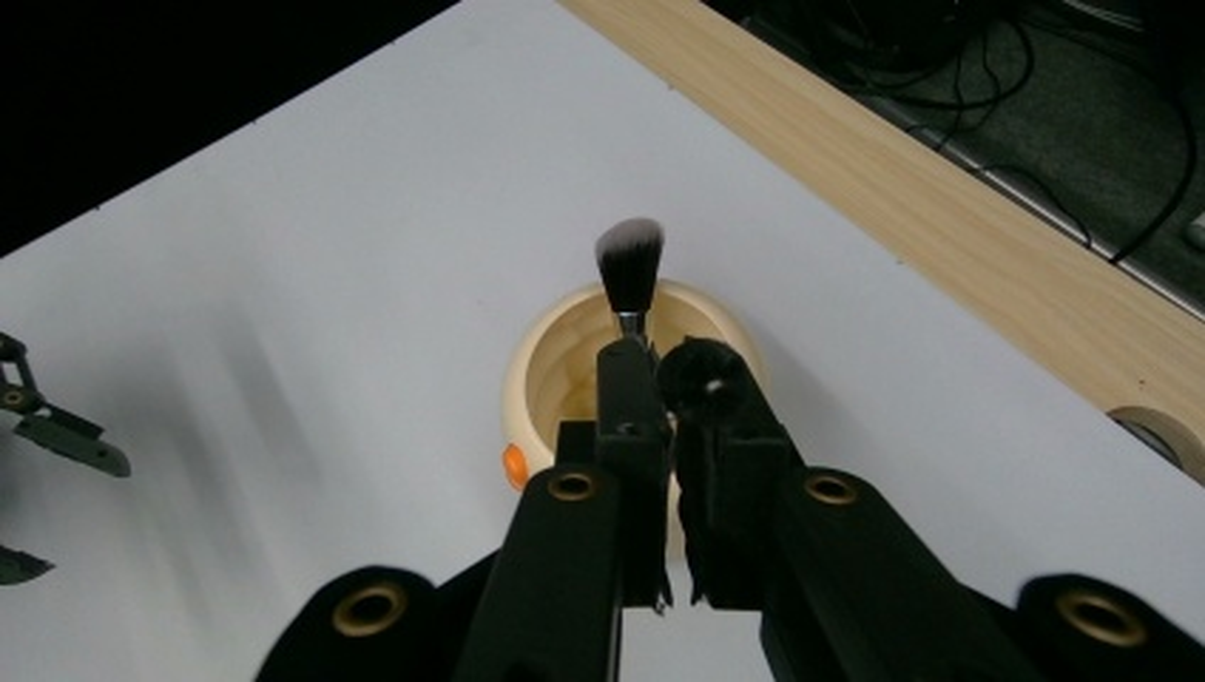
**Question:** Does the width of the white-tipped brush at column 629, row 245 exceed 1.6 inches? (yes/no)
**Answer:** No.

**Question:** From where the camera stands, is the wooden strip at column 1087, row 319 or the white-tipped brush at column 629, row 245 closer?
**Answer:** The white-tipped brush.

